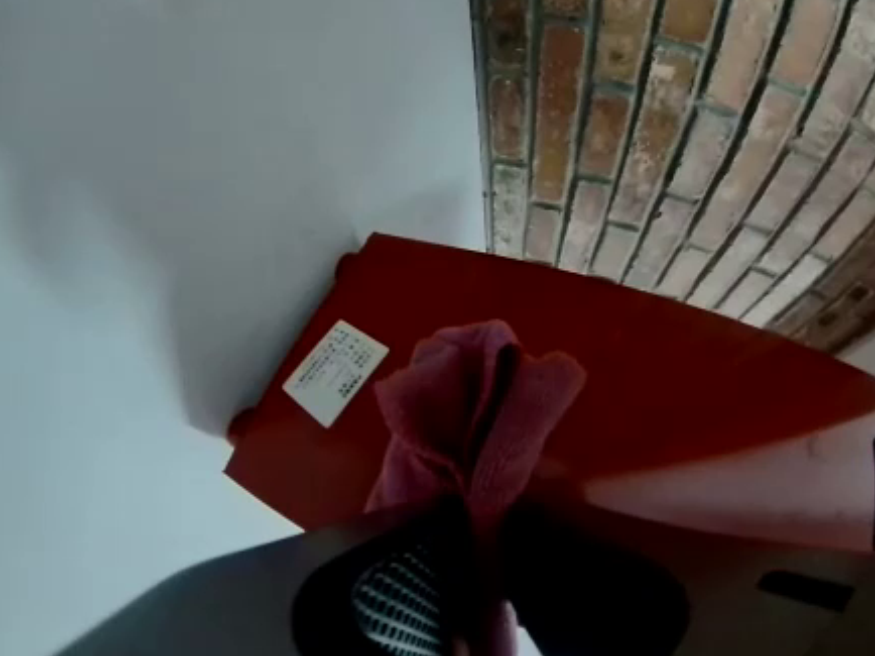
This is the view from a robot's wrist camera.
Operator: Hey, how wide's the small white label?
Robot: 2.0 inches
